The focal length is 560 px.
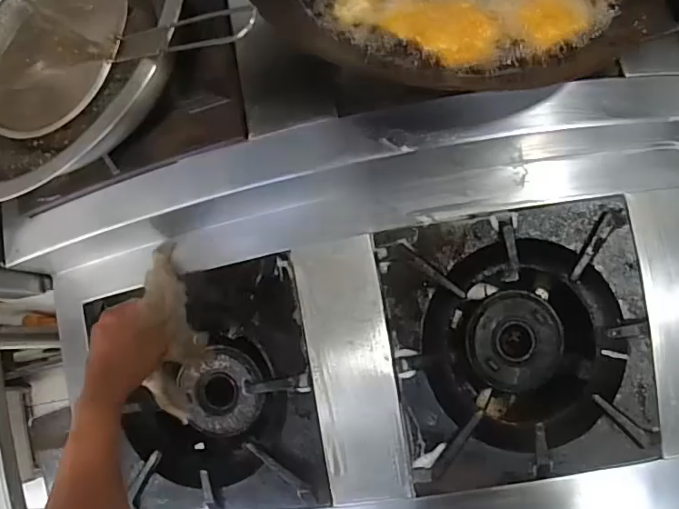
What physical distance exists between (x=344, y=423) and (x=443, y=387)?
0.121 m

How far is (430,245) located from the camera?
2.050 ft

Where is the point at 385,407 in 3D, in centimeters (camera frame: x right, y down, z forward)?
(5.3, 16.9, 60.8)

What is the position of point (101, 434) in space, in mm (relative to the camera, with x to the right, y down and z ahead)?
(-215, 156, 451)

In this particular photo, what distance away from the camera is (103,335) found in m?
0.537

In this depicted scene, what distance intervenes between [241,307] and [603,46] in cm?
48.3

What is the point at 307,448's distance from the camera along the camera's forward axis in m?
0.617

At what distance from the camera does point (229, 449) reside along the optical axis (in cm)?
75.3

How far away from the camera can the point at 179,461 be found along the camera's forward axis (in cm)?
66.6

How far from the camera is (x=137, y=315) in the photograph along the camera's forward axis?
0.570m

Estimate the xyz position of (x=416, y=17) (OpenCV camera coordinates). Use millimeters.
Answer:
(71, -218, 475)

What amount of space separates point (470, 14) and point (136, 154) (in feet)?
1.235

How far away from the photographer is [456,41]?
463 millimetres

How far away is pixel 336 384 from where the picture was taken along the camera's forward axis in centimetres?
62.4

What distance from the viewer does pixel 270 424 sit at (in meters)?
0.673
